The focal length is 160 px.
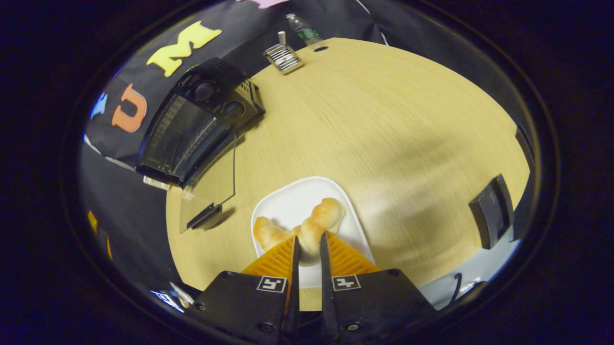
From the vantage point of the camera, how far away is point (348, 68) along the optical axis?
0.23 m

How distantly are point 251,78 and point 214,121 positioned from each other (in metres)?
0.38

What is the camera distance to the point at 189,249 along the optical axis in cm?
28.5

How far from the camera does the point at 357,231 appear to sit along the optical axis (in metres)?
0.14

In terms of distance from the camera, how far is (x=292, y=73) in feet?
1.05

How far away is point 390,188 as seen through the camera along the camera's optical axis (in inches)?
5.59

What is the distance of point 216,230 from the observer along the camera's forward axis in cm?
24.3

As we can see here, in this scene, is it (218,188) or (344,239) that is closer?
(344,239)

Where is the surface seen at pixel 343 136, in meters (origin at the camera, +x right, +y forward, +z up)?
(0.045, 0.189, 0.058)

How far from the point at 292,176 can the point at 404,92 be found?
0.23m

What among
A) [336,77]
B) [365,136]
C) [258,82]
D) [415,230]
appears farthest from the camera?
[258,82]

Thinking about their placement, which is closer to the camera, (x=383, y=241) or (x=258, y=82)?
(x=383, y=241)

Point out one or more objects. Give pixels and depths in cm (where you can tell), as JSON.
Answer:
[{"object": "oven", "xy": [192, 124]}, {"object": "golden croissant", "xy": [307, 228], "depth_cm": 13.6}, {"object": "white plate", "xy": [288, 205], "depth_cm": 18.7}, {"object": "black block", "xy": [491, 211]}]

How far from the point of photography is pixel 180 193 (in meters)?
0.41

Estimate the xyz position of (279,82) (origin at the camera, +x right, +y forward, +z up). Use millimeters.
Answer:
(-74, 327, 281)

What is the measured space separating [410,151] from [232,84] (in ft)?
1.02

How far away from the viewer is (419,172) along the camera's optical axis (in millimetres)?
131

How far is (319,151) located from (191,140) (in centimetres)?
31.6
